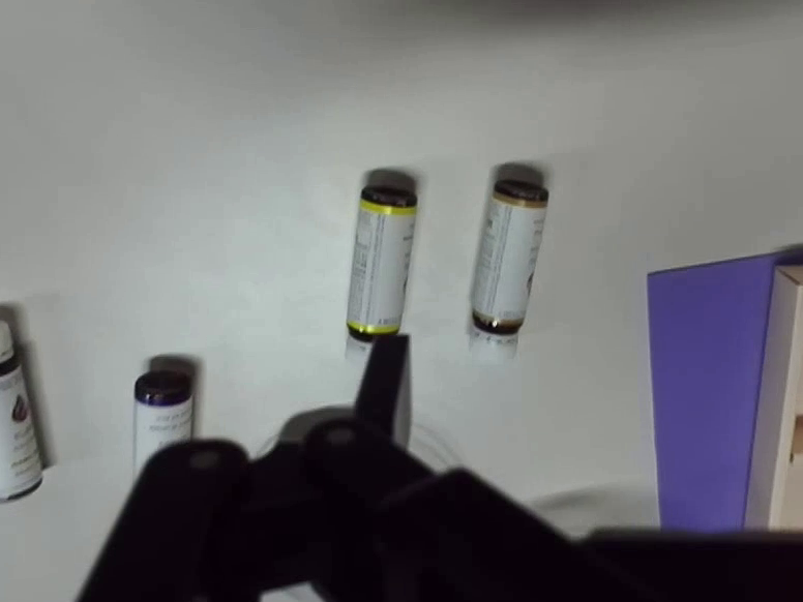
Q: If a person has spotted the brown-banded bottle @ (510, 256), is looking rightward in the picture the right advice for finding the purple-banded bottle @ (161, 418)?
A: No
Q: If the aim is to nudge the white-capped bottle @ (4, 423) so it ends up nearer the yellow-banded bottle @ (382, 261), should the gripper contact the white-capped bottle @ (4, 423) on its right or left side from the camera's perspective?
A: Left
Q: To keep a tool well away from the brown-banded bottle @ (510, 256), on which side of the purple-banded bottle @ (161, 418) should it wait, left or right in the image?
A: Left
Q: For a vector drawn from the yellow-banded bottle @ (382, 261) to the white-capped bottle @ (4, 423) in image coordinates, does its horizontal component point right or left?
A: Left
